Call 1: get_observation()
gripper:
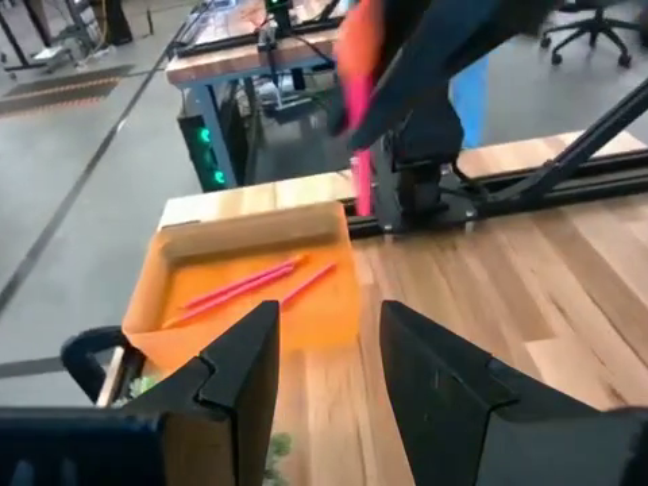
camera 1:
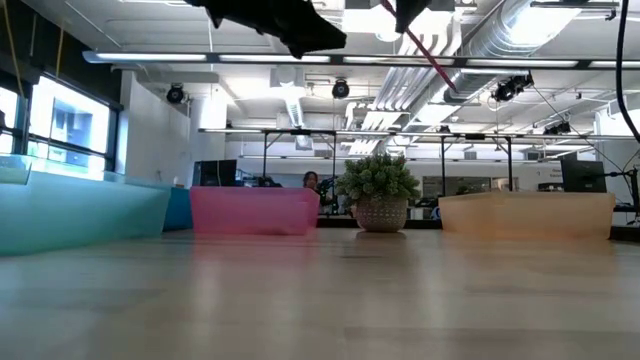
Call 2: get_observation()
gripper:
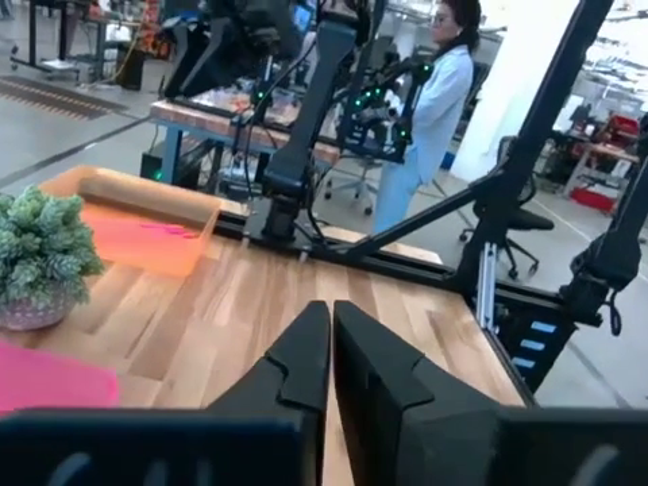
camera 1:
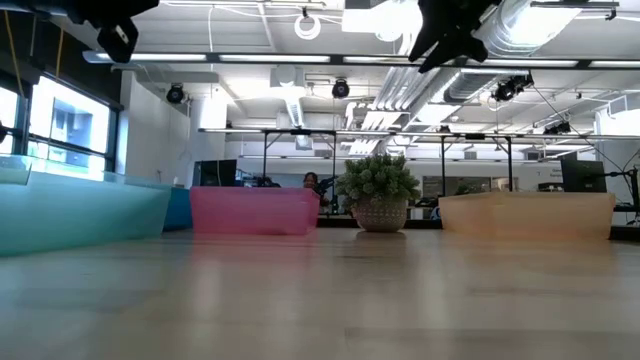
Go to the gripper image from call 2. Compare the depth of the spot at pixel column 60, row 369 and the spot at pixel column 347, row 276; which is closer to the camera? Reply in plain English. Of the spot at pixel column 60, row 369 and the spot at pixel column 347, row 276, the lower depth value goes to the spot at pixel column 60, row 369.
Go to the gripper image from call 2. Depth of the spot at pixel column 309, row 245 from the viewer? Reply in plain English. The photo places the spot at pixel column 309, row 245 at a depth of 0.81 meters.
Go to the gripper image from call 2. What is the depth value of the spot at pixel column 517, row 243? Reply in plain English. The z-distance from the camera to the spot at pixel column 517, row 243 is 4.07 meters.
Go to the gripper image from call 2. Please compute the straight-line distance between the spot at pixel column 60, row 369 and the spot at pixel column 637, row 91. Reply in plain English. Measured in 3D, the distance from the spot at pixel column 60, row 369 to the spot at pixel column 637, row 91 is 5.90 meters.
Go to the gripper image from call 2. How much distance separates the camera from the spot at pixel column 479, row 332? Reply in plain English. The photo places the spot at pixel column 479, row 332 at a depth of 0.73 meters.
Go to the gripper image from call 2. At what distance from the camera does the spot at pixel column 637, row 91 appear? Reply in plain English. The z-distance from the camera to the spot at pixel column 637, row 91 is 4.78 meters.
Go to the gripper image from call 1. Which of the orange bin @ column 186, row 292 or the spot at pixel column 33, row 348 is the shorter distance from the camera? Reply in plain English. Looking at the orange bin @ column 186, row 292 and the spot at pixel column 33, row 348, what sits nearer the lens is the orange bin @ column 186, row 292.
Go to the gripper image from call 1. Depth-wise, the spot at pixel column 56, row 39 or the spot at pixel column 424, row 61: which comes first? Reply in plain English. Of the spot at pixel column 56, row 39 and the spot at pixel column 424, row 61, the lower depth value goes to the spot at pixel column 424, row 61.
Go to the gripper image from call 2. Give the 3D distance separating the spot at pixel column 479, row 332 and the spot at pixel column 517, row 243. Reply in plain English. Measured in 3D, the distance from the spot at pixel column 479, row 332 to the spot at pixel column 517, row 243 is 3.66 meters.
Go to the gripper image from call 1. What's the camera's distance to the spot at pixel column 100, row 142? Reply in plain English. The photo places the spot at pixel column 100, row 142 at a depth of 3.36 meters.
